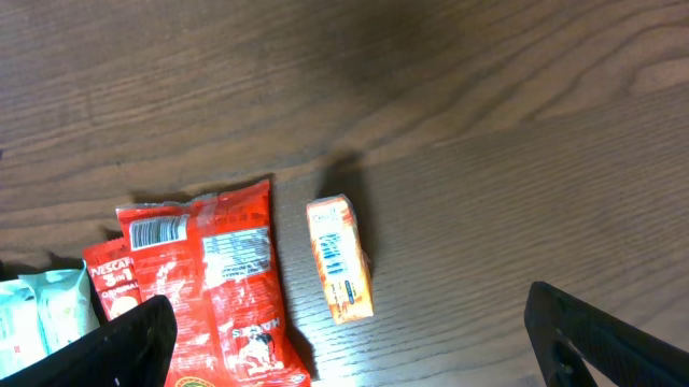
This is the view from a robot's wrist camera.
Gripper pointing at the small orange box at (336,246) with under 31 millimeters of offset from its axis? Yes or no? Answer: no
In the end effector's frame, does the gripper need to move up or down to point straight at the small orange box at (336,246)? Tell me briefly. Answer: Move down.
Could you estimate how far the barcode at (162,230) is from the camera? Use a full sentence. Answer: The distance from the camera to the barcode at (162,230) comes out to 236 millimeters.
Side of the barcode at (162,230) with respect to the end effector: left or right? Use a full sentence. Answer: Compared with the jaws, the barcode at (162,230) is off to the left.
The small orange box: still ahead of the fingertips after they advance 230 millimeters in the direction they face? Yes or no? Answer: no
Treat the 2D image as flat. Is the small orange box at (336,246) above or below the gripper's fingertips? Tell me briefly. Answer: In the 2D image, the small orange box at (336,246) is above the gripper's fingertips.
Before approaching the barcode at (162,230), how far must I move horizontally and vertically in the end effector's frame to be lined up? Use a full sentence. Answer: Move the gripper 122 millimeters to the left and 51 millimeters down.
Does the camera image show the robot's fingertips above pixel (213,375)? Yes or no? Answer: Yes.
